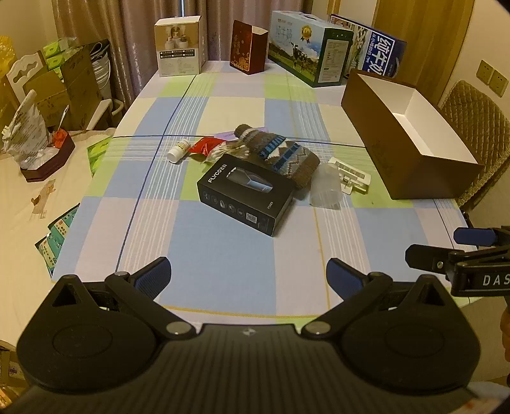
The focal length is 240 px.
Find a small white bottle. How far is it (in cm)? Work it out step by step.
Position in the image: (177, 151)
Endpoints: (169, 161), (187, 140)
Span in the image = sqrt((187 - 169)^2 + (161 - 140)^2) = 28 px
True span: about 5.1 cm
Distance from the camera = focal length * true span / span in the image = 240 * 5.1 / 28 = 43.7 cm
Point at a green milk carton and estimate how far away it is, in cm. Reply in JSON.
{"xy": [309, 48], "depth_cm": 57.4}
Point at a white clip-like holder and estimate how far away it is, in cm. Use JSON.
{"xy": [351, 175], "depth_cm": 38.3}
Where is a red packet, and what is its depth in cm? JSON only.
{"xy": [204, 147], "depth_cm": 41.5}
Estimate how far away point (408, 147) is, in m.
0.338
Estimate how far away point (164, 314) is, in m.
0.067
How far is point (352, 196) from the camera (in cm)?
40.0
